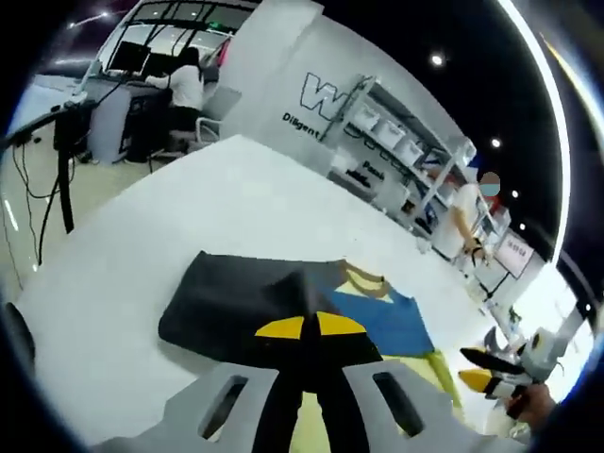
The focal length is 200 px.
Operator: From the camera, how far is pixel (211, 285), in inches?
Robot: 7.3 in
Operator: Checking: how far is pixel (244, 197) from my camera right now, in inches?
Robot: 15.7 in
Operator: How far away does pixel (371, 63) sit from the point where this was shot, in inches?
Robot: 76.5 in
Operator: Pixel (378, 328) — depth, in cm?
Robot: 27.9 cm
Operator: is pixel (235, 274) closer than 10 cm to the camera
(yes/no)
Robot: no
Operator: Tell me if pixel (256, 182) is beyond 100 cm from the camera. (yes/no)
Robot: no
